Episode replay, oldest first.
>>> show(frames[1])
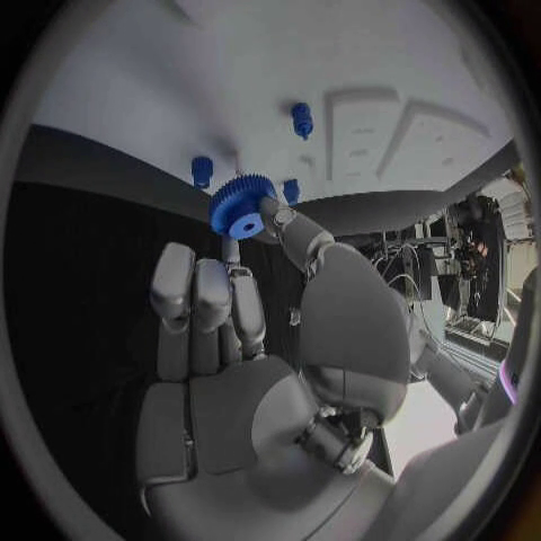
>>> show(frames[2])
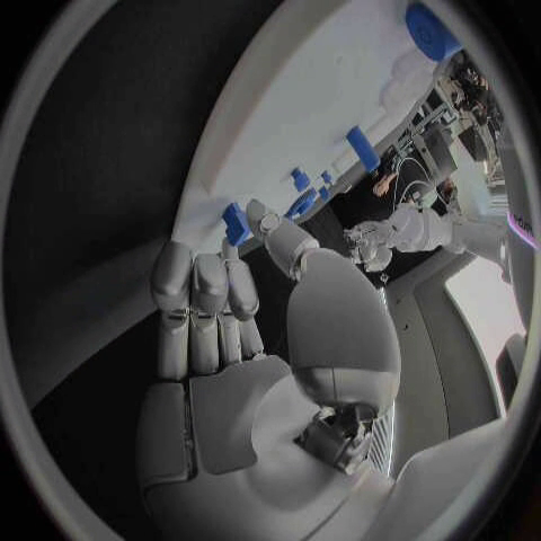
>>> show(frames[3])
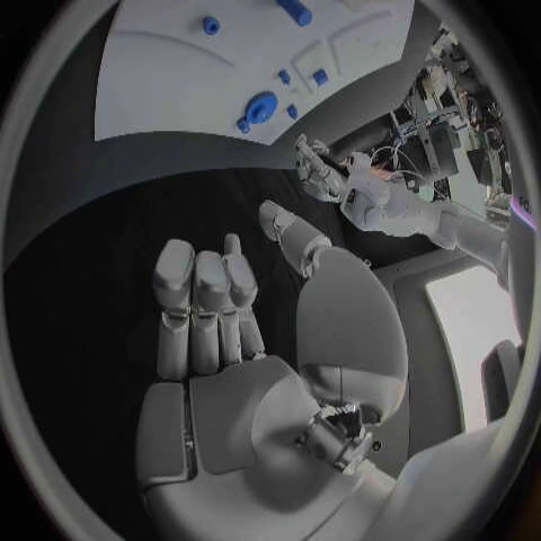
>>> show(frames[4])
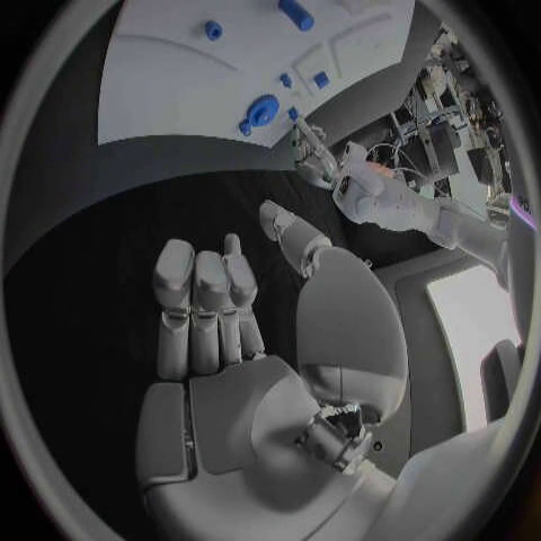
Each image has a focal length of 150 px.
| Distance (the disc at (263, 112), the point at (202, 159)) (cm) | 15.3 |
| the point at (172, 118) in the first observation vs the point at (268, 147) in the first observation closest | point at (172, 118) in the first observation |
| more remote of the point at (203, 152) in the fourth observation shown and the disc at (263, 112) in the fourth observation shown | point at (203, 152) in the fourth observation shown |
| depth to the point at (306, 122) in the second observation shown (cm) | 6.4 |
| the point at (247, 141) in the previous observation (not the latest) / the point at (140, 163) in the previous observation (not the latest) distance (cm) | 24.4 |
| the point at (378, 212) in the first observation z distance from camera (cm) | 30.8 |
